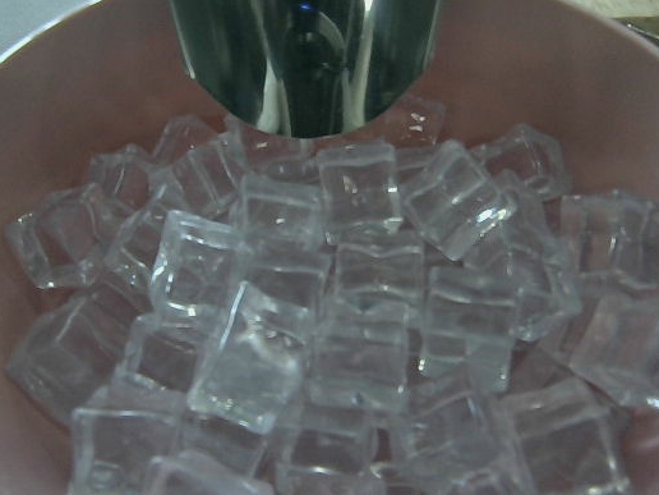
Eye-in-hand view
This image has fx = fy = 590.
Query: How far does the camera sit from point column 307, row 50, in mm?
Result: 116 millimetres
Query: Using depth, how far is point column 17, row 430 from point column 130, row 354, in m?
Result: 0.031 metres
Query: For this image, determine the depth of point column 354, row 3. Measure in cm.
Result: 11.2 centimetres
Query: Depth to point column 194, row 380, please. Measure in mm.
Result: 150 millimetres
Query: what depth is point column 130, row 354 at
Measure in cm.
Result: 15.0 centimetres
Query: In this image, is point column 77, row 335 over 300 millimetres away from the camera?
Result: no
